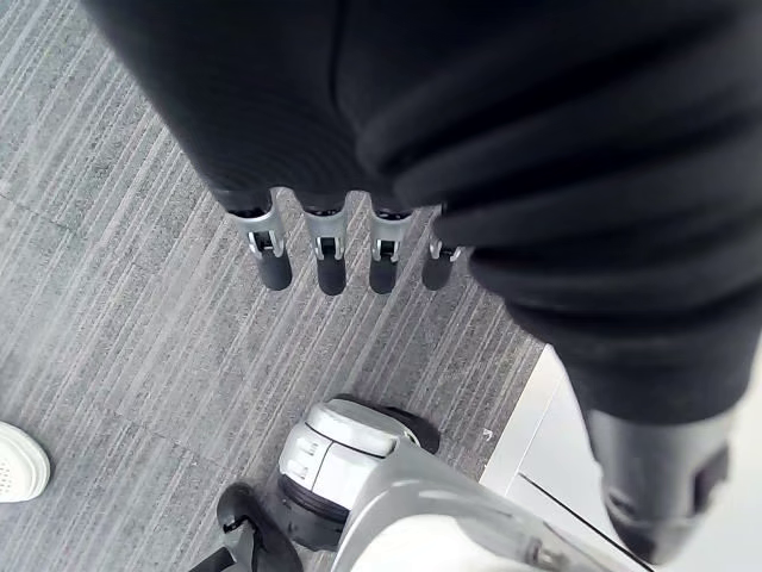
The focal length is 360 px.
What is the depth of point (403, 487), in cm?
18.2
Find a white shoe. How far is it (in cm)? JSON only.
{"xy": [18, 459], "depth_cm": 52.1}
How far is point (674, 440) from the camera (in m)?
0.080
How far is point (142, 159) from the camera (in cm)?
54.6
